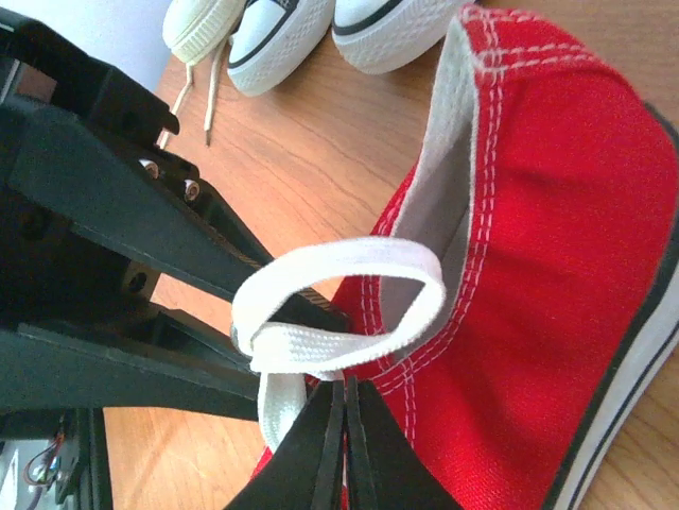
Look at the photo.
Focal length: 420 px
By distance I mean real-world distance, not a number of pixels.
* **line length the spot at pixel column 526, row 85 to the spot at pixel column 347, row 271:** 2.1 in
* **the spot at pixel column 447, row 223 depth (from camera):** 4.4 in
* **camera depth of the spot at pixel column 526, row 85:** 3.3 in
